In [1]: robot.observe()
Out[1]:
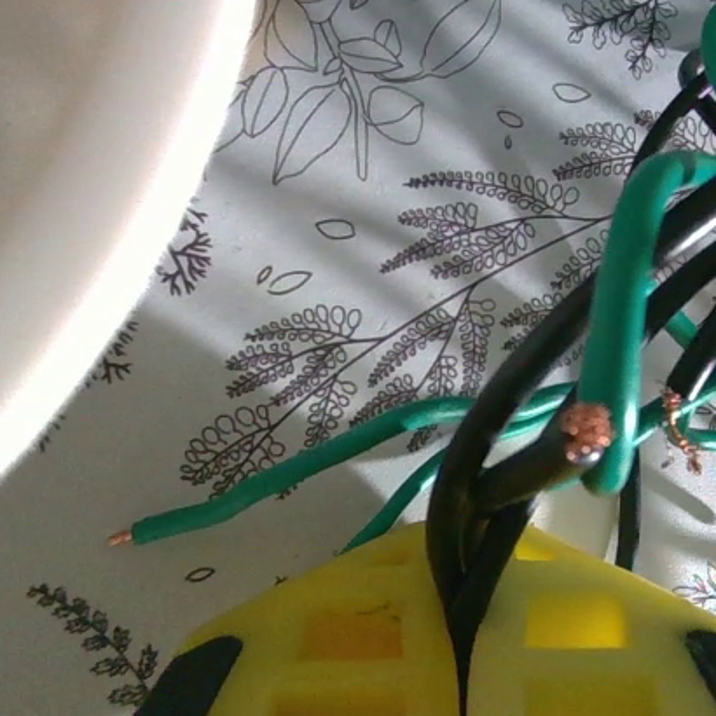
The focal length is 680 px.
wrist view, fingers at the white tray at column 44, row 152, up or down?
Move up in the image.
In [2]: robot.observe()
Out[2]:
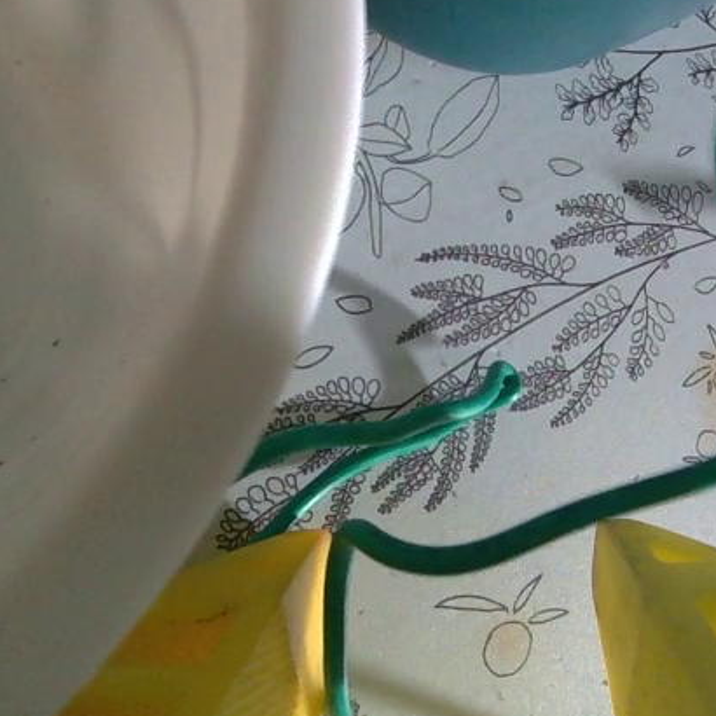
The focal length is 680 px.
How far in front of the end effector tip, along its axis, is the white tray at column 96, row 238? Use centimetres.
About 1.5 cm.
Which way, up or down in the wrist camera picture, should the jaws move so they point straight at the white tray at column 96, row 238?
The answer is up.
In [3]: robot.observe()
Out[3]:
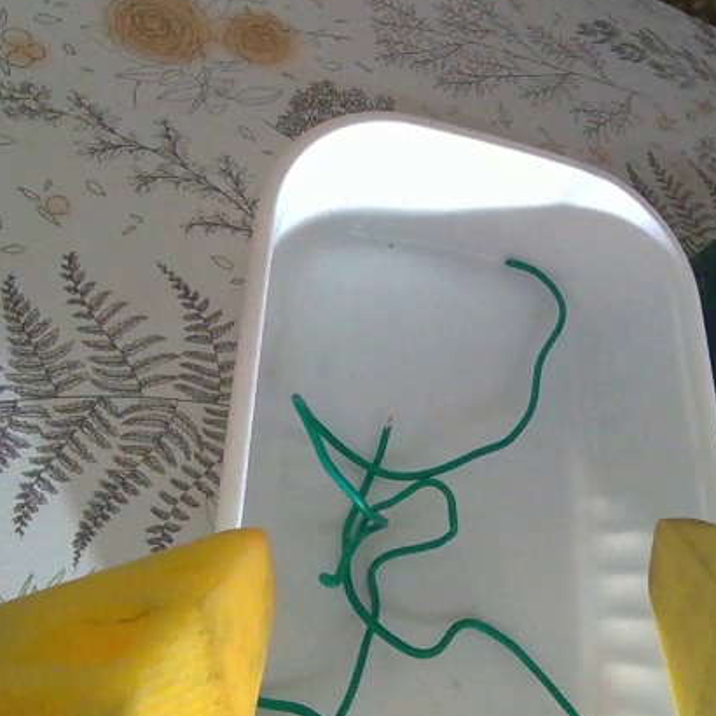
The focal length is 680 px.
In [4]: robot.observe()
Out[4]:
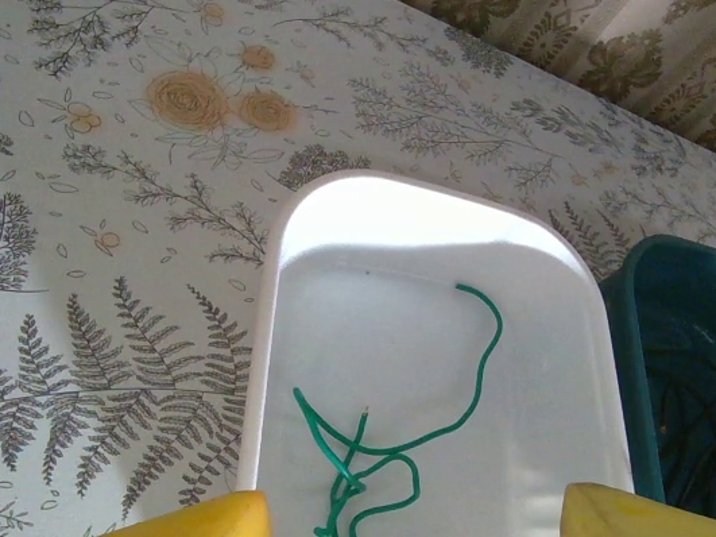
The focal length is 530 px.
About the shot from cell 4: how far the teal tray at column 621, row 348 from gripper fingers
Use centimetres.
It's 20.0 cm.
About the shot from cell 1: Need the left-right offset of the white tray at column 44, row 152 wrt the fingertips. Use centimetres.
Probably 5.2 cm to the left.
